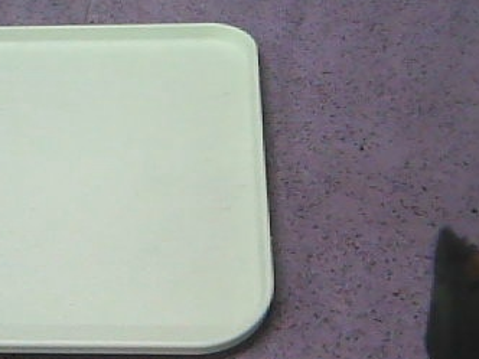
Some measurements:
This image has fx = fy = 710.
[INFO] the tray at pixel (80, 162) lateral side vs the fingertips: left
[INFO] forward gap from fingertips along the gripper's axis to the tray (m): 0.273
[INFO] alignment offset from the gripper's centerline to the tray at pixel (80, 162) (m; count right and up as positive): [-0.062, -0.100]
